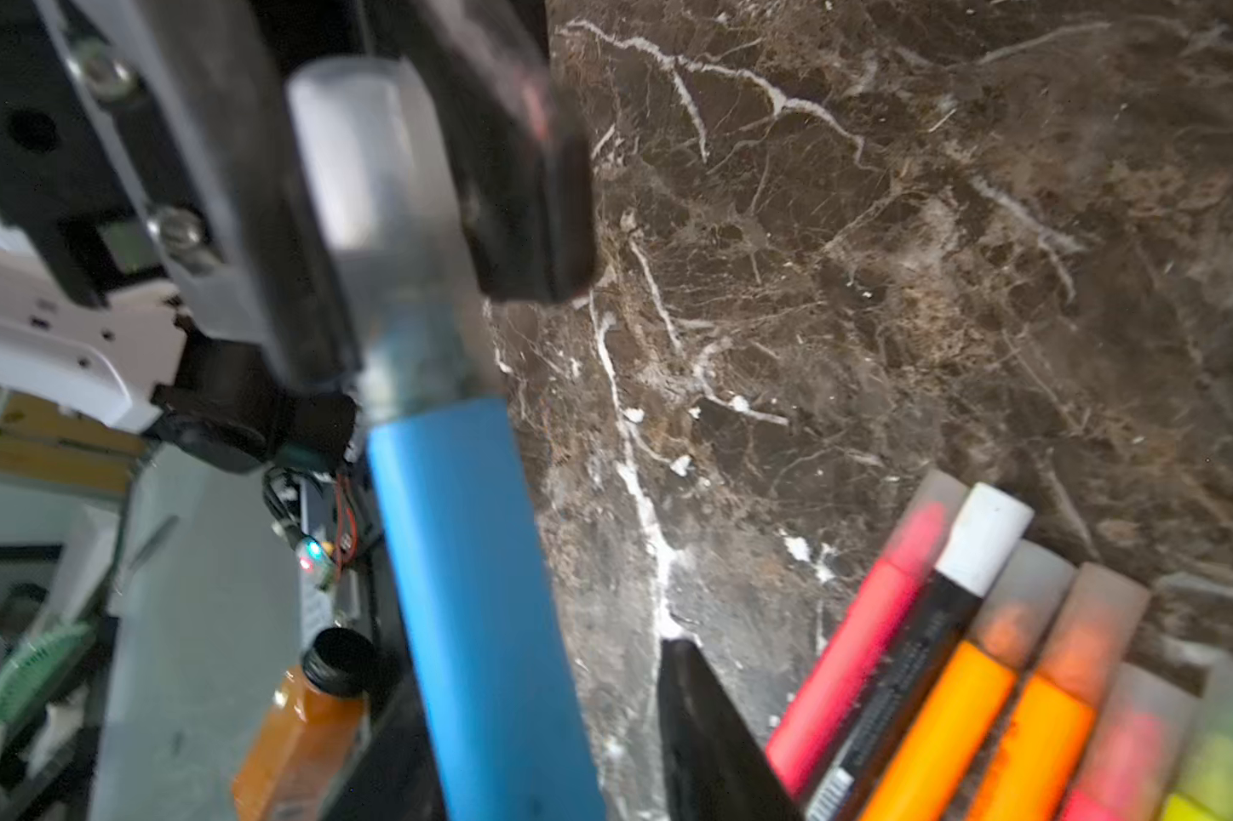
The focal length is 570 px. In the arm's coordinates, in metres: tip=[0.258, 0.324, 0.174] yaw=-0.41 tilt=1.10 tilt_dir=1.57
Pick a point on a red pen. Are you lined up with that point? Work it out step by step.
Red pen: pixel (808, 728)
Where the gripper would land if lowered vertically: (832, 681)
Gap right in the image ≈ -0.011 m
Gap up in the image ≈ -0.013 m
Image right, in the arm's axes = (cos(yaw), sin(yaw)) = (cos(-0.41), sin(-0.41)) = (0.917, -0.399)
Image up, in the arm's axes = (-sin(yaw), cos(yaw)) = (0.399, 0.917)
Move = gap right × image right + gap up × image up = -0.011 × (0.917, -0.399) + (-0.013) × (0.399, 0.917) = (-0.015, -0.008) m
Target = tip + move = (0.258, 0.324) + (-0.015, -0.008) = (0.243, 0.316) m
Distance to move = √((-0.015)² + (-0.008)²) = 0.017 m
Lined up (within 0.02 m)? 0.017 < 0.02, so yes
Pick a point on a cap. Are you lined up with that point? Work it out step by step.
Cap: pixel (1012, 618)
Where the gripper would land if lowered vertically: (832, 681)
Gap right in the image ≈ 0.057 m
Gap up in the image ≈ 0.016 m
Image right, in the arm's axes = (cos(yaw), sin(yaw)) = (cos(-0.41), sin(-0.41)) = (0.917, -0.399)
Image up, in the arm's axes = (-sin(yaw), cos(yaw)) = (0.399, 0.917)
Move = gap right × image right + gap up × image up = 0.057 × (0.917, -0.399) + 0.016 × (0.399, 0.917) = (0.059, -0.008) m
Target = tip + move = (0.258, 0.324) + (0.059, -0.008) = (0.317, 0.316) m
Distance to move = √(0.059² + (-0.008)²) = 0.060 m
Lined up (within 0.02 m)? 0.060 ≥ 0.02, so no
